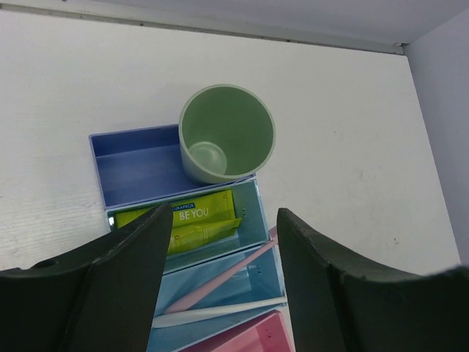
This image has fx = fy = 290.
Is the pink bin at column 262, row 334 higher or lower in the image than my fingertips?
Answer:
lower
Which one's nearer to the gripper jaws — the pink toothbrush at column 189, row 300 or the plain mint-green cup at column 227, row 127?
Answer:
the plain mint-green cup
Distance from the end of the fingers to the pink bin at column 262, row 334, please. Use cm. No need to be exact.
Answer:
approximately 29 centimeters
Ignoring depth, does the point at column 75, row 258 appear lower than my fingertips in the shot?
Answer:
yes
